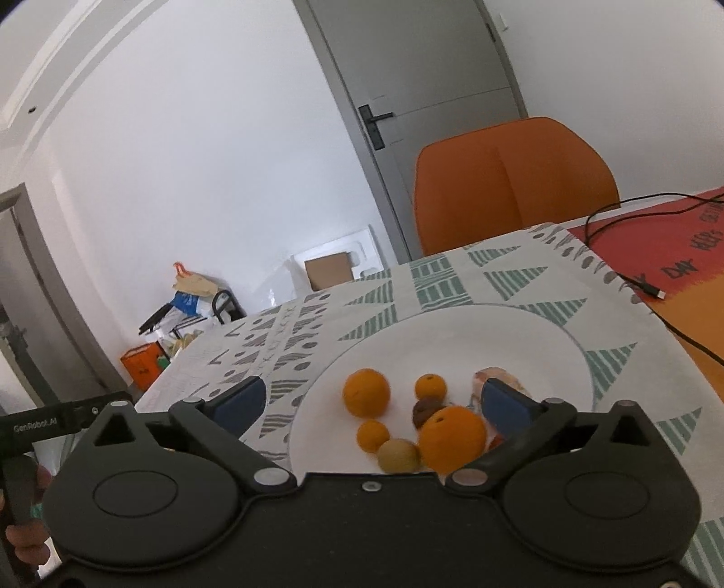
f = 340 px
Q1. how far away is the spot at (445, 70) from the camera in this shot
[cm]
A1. approximately 132.7 cm

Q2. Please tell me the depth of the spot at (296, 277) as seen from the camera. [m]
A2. approximately 1.729 m

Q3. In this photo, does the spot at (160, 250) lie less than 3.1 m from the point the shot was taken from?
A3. yes

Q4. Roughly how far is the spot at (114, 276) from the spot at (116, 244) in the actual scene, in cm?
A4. approximately 27.0 cm

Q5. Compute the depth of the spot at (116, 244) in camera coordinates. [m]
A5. approximately 1.831 m

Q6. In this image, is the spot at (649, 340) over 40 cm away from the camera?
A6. no

